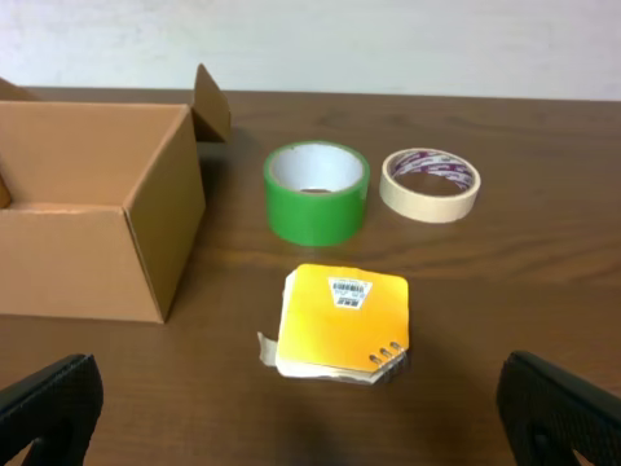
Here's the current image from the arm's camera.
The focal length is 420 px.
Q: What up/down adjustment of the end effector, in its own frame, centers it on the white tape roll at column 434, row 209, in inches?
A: 2.5 inches down
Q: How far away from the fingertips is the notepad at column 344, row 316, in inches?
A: about 7.2 inches
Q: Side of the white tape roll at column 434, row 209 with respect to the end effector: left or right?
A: right
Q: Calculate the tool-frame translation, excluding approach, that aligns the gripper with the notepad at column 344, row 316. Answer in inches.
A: 1.2 inches right; 3.7 inches down
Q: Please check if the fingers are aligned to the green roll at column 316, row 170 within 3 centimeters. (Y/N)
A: N
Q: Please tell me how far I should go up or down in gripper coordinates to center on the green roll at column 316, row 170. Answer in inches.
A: 1.6 inches down
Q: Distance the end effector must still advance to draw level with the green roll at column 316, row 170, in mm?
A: about 314 millimeters
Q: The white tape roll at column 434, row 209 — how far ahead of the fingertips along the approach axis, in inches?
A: about 10.8 inches
